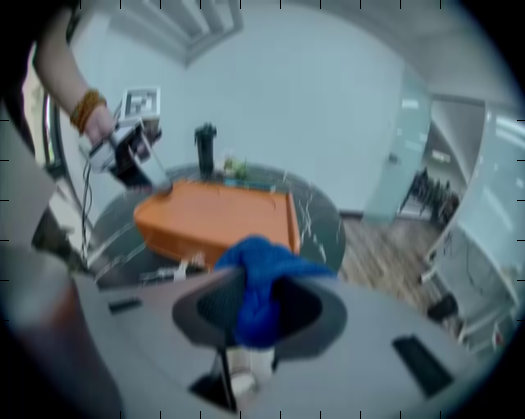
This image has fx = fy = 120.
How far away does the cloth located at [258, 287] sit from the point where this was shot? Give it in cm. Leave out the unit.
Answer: 9.4
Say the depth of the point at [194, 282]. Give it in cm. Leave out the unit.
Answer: 6.7
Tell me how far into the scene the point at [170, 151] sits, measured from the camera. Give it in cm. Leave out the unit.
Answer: 111.1
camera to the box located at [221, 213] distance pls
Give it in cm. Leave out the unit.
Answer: 17.1
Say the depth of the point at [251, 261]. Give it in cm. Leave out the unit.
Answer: 10.0
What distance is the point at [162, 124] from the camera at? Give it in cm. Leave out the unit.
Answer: 94.1
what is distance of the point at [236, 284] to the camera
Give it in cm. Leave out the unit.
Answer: 8.5
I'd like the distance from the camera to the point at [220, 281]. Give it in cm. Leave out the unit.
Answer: 7.4
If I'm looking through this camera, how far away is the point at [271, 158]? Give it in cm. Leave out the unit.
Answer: 120.4
